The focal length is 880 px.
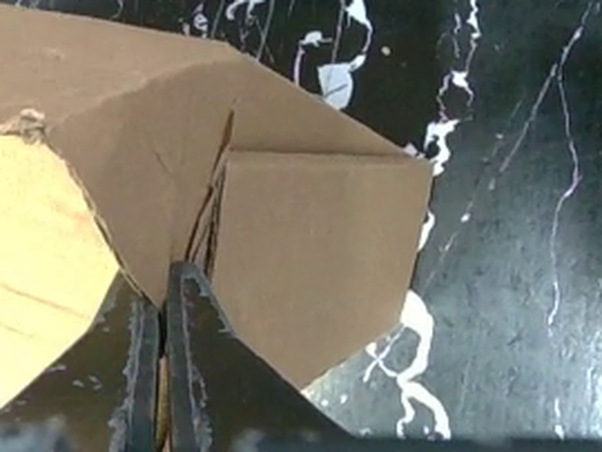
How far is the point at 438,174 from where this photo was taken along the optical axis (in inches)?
12.72

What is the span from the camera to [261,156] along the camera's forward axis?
157 mm

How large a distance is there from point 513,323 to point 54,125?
24.5 cm

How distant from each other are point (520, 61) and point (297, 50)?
0.081 metres

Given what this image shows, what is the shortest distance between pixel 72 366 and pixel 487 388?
0.846 feet

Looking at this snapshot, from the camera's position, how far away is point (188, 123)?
134 millimetres

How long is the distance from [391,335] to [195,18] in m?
0.146

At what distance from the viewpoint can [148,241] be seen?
5.04 inches

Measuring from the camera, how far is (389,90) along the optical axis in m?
0.324

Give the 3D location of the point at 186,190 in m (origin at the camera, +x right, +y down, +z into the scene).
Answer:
(-0.018, -0.006, 0.136)

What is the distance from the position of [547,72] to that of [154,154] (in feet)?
0.685

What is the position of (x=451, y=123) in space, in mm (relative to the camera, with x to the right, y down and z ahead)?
(52, -37, 318)

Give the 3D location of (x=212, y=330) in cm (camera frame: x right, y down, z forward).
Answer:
(-1.1, 1.3, 10.8)

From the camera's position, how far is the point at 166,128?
0.129 m

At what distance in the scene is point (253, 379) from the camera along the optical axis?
0.093m

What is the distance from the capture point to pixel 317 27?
32.9 centimetres

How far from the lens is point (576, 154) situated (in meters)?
0.306
